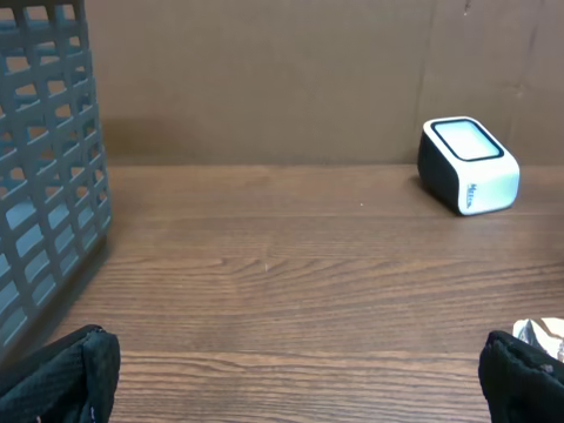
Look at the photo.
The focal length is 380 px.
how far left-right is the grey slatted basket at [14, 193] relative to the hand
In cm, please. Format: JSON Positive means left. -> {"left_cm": 18.4}
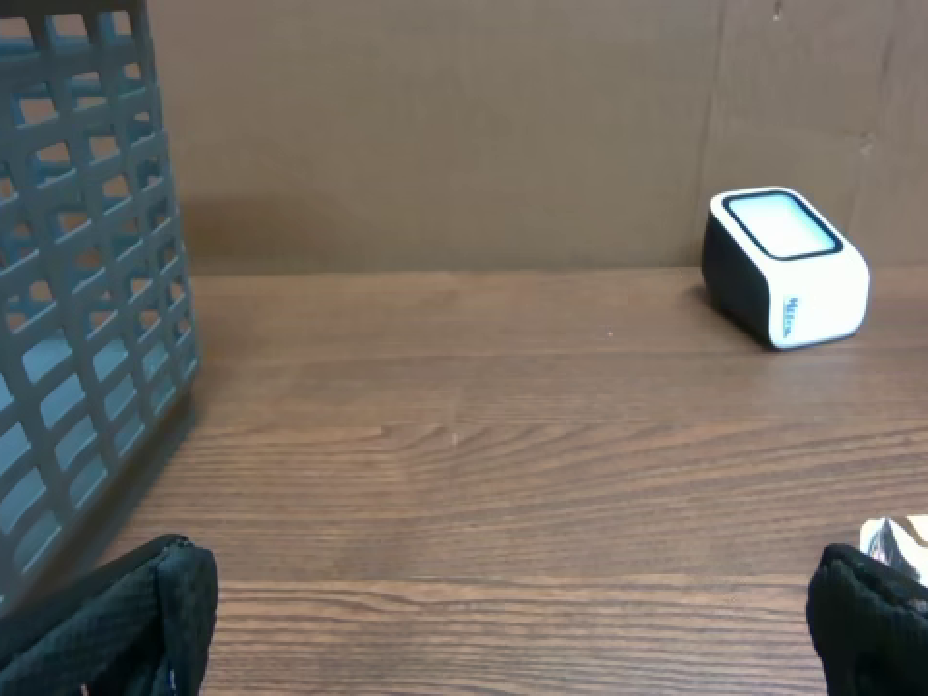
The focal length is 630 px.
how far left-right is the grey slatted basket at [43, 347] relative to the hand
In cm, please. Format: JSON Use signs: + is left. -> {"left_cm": 19.5}
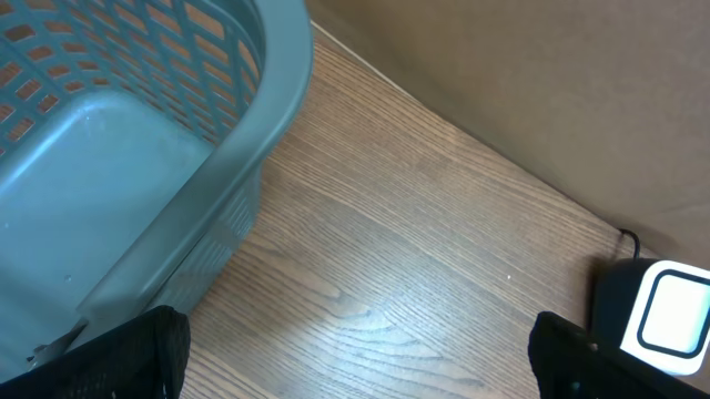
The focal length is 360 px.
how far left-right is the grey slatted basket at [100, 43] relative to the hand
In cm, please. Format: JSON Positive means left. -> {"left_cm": 22.0}
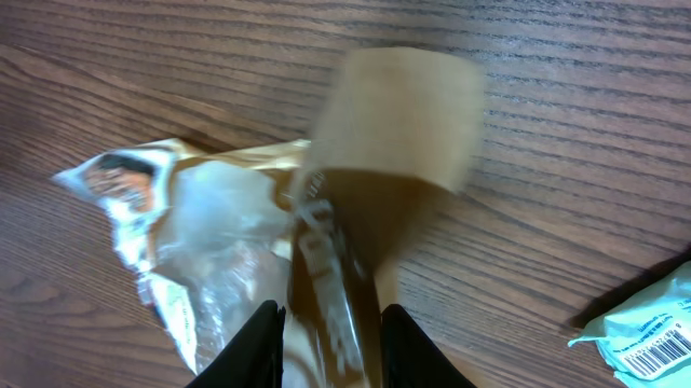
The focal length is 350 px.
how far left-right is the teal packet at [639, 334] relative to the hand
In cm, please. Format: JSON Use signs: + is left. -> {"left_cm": -12.8}
